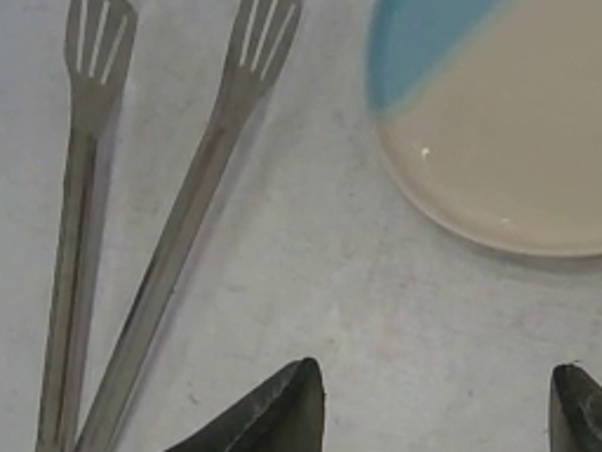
<question>In terms of distance to the camera, which is greater: the spot at pixel (x=377, y=217) or the spot at pixel (x=5, y=27)?</question>
<answer>spot at pixel (x=5, y=27)</answer>
<question>Could you work out the distance between the spot at pixel (x=534, y=27) and the spot at pixel (x=398, y=229)? Measure in millimeters. Just the number.</question>
<answer>105</answer>
<question>How far is the spot at pixel (x=570, y=10) to the spot at pixel (x=259, y=278)? Measure in millimeters. Just the number.</question>
<answer>183</answer>
<question>What is the distance between the spot at pixel (x=175, y=417) and the spot at pixel (x=5, y=27), measured point to point? Measure in millimeters. Just the number.</question>
<answer>300</answer>
